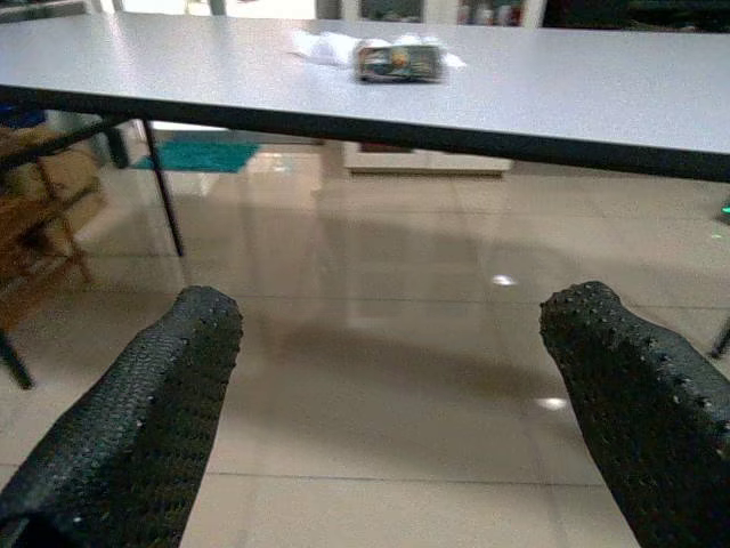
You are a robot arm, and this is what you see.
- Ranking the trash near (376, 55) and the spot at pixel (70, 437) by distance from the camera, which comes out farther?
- The trash near (376, 55)
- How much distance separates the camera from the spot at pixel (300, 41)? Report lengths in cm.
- 60 centimetres
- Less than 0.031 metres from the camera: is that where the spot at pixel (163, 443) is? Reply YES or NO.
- NO
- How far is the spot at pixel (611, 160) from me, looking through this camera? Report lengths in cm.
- 36 centimetres
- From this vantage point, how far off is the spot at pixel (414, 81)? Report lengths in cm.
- 49 centimetres
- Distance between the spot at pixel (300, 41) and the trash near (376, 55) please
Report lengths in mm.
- 174 millimetres
